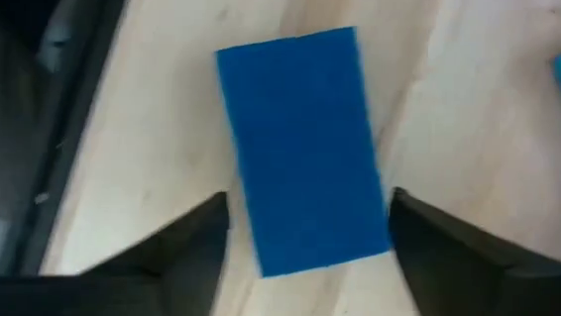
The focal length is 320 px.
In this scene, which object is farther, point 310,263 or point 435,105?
point 435,105

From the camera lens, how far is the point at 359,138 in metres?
0.126

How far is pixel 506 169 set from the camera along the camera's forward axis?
6.68 inches

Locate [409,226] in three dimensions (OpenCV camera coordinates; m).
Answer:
(0.036, 0.019, 0.089)

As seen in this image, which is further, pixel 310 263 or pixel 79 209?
pixel 79 209

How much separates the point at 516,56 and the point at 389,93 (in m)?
0.072

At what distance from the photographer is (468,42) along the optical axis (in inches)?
6.41

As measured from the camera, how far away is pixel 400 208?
0.309 ft

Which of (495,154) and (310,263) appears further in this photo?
(495,154)

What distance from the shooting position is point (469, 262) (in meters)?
0.066

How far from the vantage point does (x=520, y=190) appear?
171 mm

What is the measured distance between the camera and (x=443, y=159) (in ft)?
0.546

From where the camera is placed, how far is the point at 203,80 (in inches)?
6.05

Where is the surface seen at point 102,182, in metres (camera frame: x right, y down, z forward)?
(-0.084, 0.012, 0.153)

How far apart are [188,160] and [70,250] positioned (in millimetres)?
70

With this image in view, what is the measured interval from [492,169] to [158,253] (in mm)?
172

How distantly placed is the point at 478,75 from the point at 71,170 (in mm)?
207

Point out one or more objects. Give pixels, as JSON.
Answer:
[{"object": "dark blue sponge", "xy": [304, 147]}]
